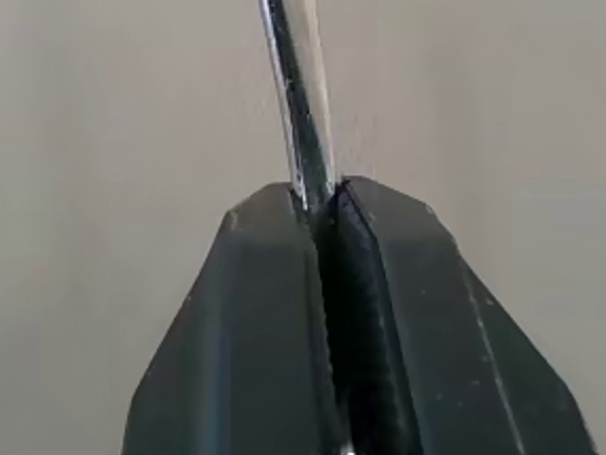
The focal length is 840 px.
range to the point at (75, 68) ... 224 mm
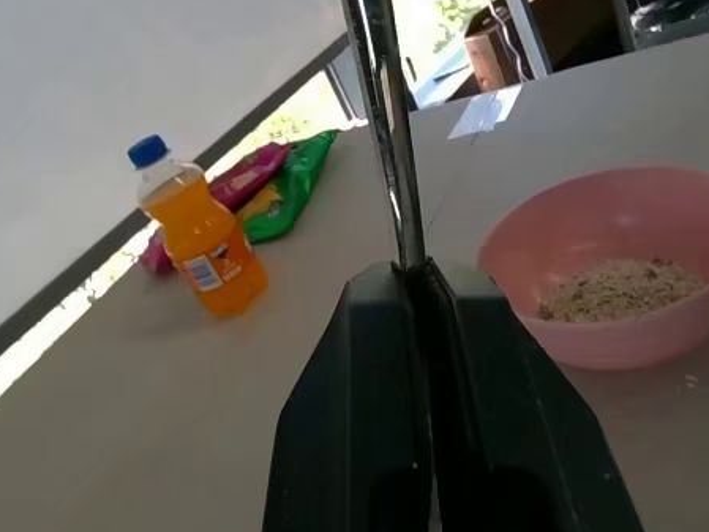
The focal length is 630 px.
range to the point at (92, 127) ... 832 mm
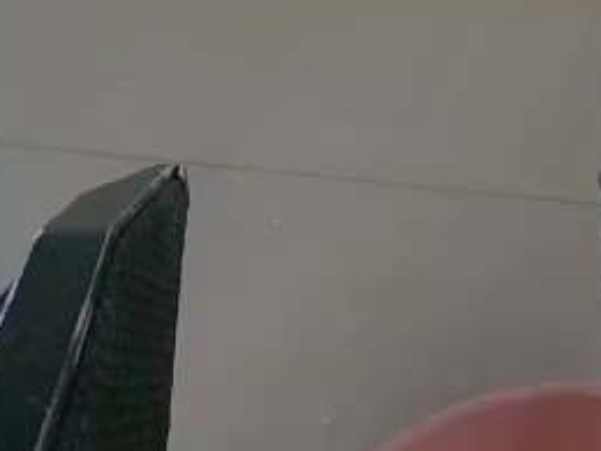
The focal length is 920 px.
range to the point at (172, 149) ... 371 mm
